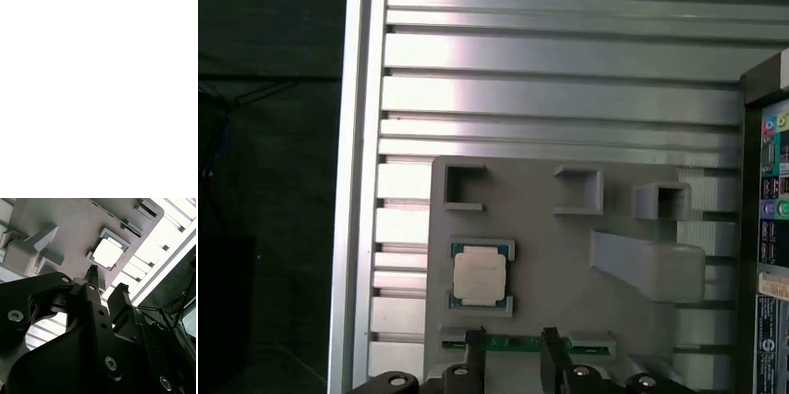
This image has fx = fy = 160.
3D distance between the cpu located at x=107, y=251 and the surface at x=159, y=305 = 126cm
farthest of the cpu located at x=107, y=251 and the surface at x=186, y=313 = the surface at x=186, y=313
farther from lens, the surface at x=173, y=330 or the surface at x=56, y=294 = the surface at x=173, y=330
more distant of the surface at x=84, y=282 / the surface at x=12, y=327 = the surface at x=84, y=282
